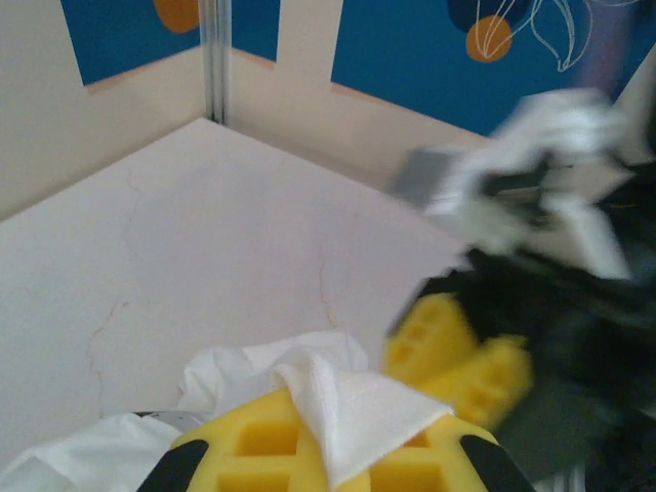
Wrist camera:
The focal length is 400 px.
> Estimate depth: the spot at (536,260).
16.2 cm
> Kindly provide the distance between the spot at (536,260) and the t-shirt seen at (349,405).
12.1 cm
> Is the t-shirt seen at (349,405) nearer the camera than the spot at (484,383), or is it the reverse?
The t-shirt seen at (349,405)
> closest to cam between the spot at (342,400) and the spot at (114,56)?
The spot at (342,400)
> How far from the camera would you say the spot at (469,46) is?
57.5 cm
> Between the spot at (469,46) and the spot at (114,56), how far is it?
51.4 cm
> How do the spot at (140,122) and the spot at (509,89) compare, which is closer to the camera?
The spot at (509,89)
